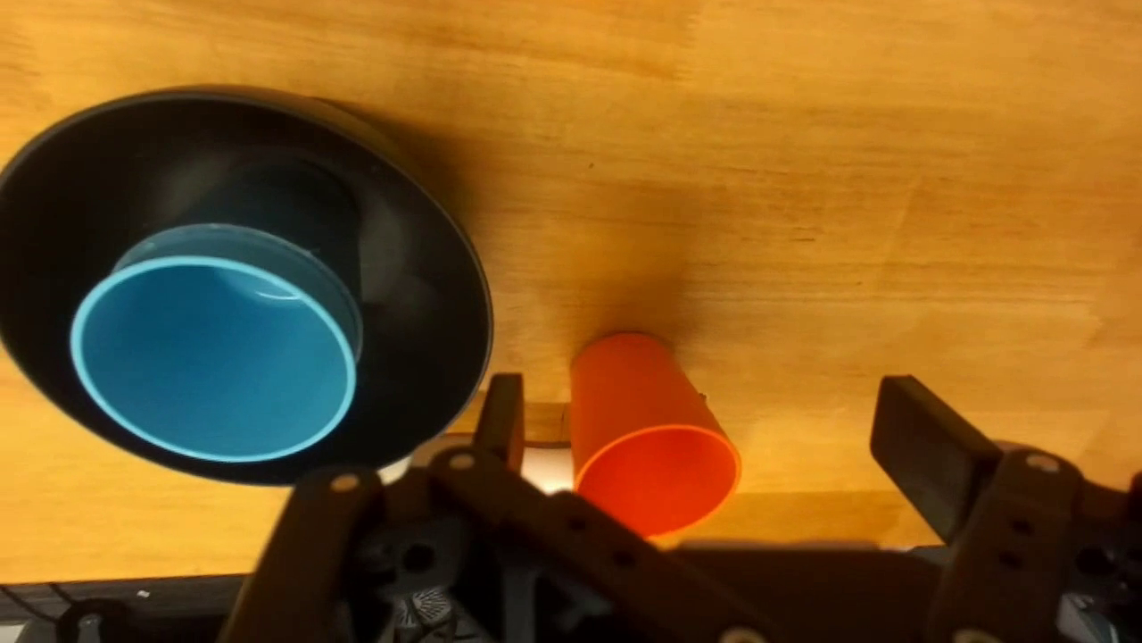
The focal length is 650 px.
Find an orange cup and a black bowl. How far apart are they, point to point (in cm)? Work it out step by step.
Orange cup: pixel (652, 449), depth ≈ 35.1 cm
Black bowl: pixel (109, 175), depth ≈ 23.0 cm
Offset in the image plane ≈ 23.7 cm
Depth offset = 35.1 - 23.0 = 12.1 cm
Distance = sqrt(offset in the image plane^2 + depth offset^2) = sqrt(23.7^2 + 12.1^2) = 26.6 cm
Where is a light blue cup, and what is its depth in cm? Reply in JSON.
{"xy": [216, 329], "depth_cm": 25.2}
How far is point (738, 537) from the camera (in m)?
0.468
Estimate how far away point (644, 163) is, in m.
0.294
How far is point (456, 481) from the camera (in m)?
0.109
